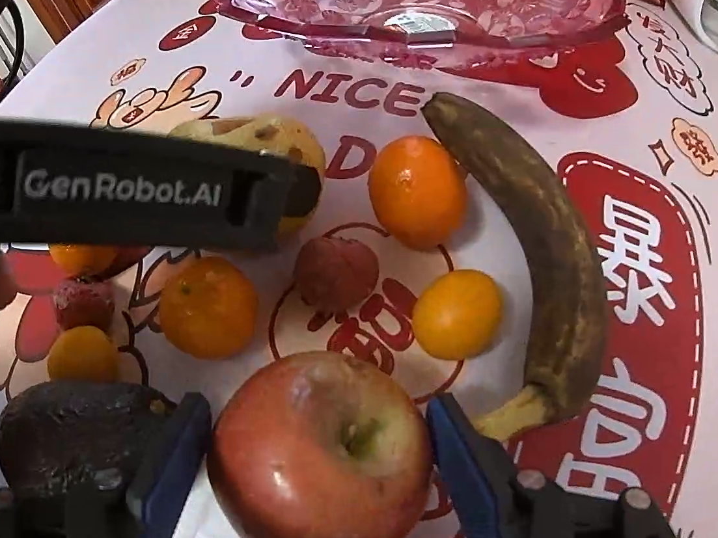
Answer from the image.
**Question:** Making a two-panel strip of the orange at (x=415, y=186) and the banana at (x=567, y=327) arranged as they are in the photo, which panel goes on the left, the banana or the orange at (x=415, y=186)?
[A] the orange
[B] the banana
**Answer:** [A]

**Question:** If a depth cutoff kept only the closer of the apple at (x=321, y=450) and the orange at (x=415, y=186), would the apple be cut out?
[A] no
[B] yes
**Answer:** [A]

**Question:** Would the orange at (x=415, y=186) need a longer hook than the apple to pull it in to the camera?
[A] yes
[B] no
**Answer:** [A]

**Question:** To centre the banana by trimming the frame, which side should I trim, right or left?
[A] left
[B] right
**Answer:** [A]

